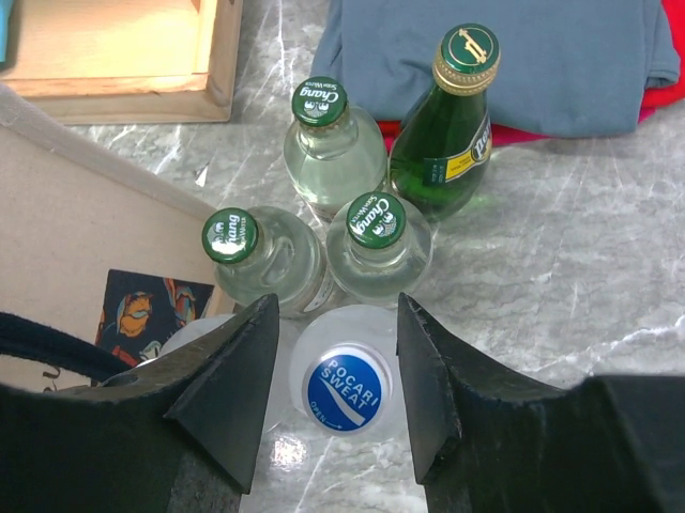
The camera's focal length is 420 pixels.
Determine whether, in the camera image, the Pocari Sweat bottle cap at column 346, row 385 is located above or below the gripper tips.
Below.
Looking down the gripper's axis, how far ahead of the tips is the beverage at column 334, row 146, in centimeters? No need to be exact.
Approx. 11 cm.
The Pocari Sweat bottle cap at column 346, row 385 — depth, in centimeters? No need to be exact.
Roughly 14 cm.
